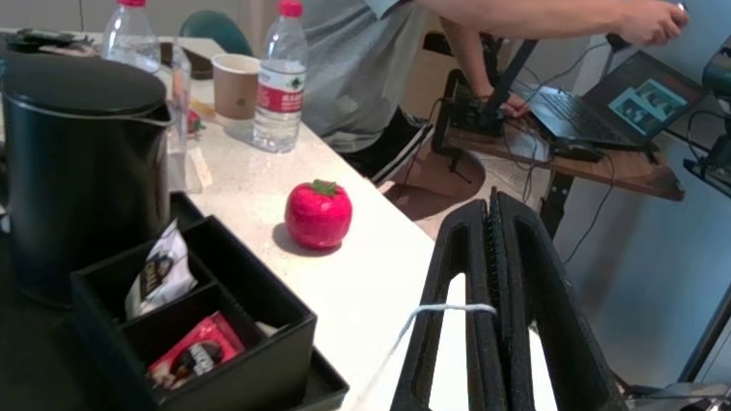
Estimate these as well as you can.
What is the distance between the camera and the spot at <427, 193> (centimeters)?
It's about 160.9 centimeters away.
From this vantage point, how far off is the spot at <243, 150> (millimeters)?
Somewhere near 923 millimeters.
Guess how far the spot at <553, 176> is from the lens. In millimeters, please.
The camera is 1508 millimeters from the spot at <553, 176>.
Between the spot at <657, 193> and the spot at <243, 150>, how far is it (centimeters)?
They're about 81.3 centimeters apart.
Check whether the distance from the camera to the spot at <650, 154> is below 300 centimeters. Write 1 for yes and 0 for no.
1
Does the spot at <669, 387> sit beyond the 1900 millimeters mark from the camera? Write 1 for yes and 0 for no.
0
